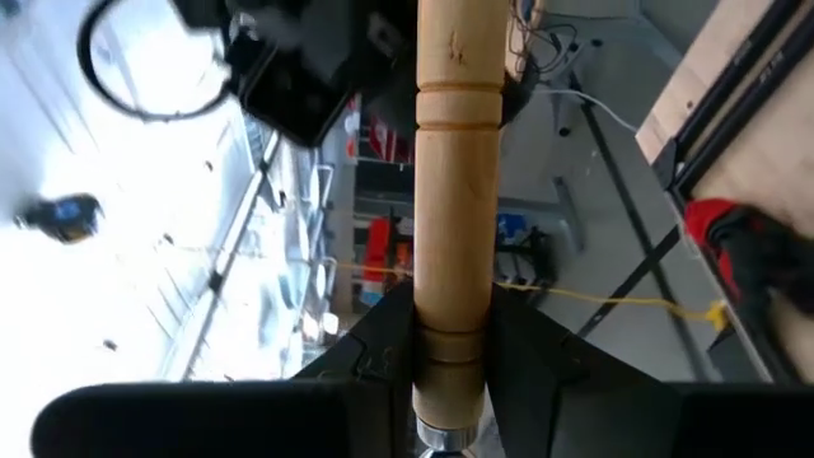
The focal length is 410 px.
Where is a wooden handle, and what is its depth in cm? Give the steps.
Position in the image: (462, 24)
Endpoints: (416, 213), (495, 215)
Apparent size = √((495 − 416)² + (215 − 213)²) = 79 px
True size ≈ 1.5 cm
Distance = focal length × true size ÷ apparent size = 410 × 1.5 ÷ 79 = 7.8 cm
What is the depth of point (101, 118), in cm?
281.4
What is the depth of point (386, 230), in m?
2.966
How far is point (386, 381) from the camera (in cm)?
6.1
